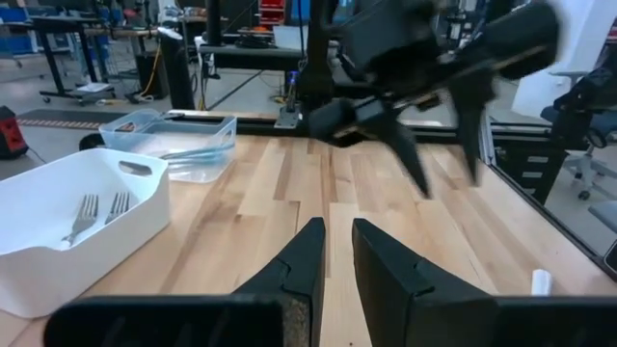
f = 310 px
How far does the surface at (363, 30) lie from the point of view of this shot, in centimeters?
Roughly 20.3cm
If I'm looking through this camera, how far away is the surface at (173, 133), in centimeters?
Roughly 67.4cm
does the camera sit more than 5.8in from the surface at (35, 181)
Yes
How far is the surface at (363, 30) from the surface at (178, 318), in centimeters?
Roughly 20.7cm
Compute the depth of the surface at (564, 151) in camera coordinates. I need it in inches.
Roughly 27.7in
